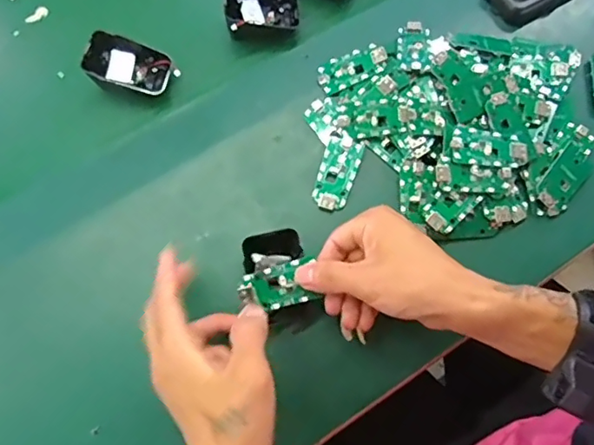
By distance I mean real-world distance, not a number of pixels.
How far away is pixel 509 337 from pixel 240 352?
18.1 cm

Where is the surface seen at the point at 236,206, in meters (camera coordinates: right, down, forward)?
(-0.048, -0.015, 0.451)

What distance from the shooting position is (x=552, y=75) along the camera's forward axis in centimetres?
46.1

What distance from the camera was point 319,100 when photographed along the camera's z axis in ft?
1.548

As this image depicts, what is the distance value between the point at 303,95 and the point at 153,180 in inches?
5.92

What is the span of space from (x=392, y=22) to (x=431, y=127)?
0.130m

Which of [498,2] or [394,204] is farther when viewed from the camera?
[498,2]

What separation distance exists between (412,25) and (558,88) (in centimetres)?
14.6

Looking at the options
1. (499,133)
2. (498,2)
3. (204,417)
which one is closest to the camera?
(204,417)

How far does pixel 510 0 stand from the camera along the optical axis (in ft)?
1.581

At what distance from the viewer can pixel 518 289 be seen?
35.2 cm

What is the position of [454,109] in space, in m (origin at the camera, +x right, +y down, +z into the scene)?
(0.137, -0.098, 0.445)

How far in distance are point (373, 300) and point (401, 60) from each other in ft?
0.725

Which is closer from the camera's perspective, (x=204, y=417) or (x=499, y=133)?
(x=204, y=417)

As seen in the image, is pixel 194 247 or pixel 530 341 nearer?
pixel 530 341

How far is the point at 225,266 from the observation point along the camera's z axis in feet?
1.428

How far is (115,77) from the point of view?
481mm

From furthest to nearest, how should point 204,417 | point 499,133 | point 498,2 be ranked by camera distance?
point 498,2, point 499,133, point 204,417

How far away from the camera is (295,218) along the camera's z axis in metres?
0.444

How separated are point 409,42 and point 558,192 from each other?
18.7cm

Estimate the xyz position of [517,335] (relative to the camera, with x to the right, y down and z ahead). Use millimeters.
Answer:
(151, 76, 354)

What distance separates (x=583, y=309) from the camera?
0.351 metres

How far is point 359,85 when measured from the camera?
46.2 cm
